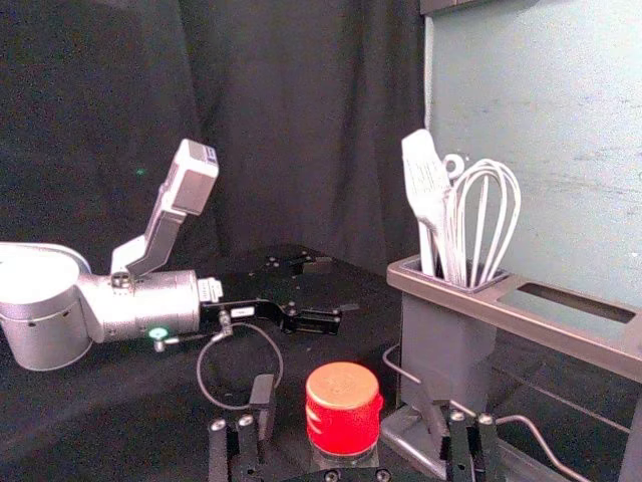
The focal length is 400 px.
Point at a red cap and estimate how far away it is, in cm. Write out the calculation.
Position in the image: (344, 409)
Edge pixels: (344, 362), (344, 458)
Apparent span = 458 - 362 = 96 px
Actual span ≈ 3.7 cm
Distance = focal length × actual span / apparent span = 400 × 3.7 / 96 = 15.4 cm
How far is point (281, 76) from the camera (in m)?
0.77
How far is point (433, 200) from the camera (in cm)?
27.2
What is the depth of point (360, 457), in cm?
15.4
